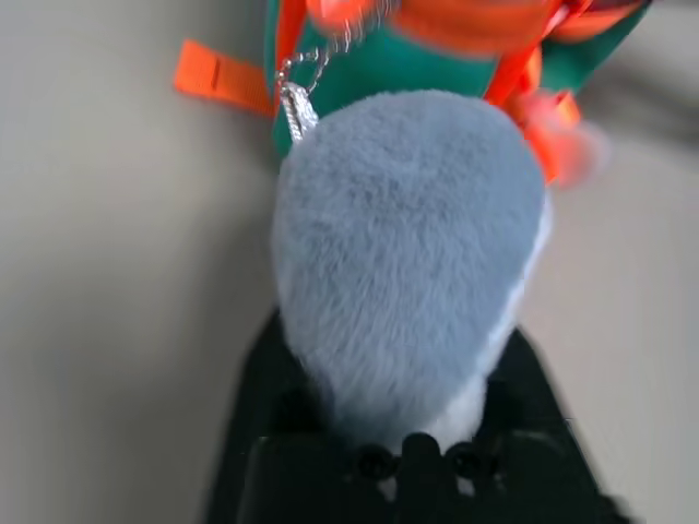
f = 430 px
Between point column 528, row 404 and point column 258, row 249, the one that comes first in depth is point column 528, row 404.
Point column 437, row 105 is at a depth of 8 cm.
Point column 304, row 474 lies at roughly 6 cm from the camera.
Point column 508, row 219 is at a depth of 8 cm.
